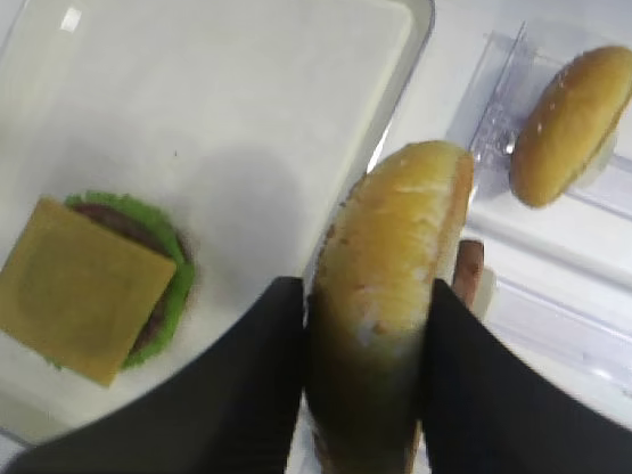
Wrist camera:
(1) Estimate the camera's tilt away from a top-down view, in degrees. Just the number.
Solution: 12
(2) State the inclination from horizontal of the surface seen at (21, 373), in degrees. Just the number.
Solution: 4
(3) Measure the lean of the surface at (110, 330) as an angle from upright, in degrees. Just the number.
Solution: 87
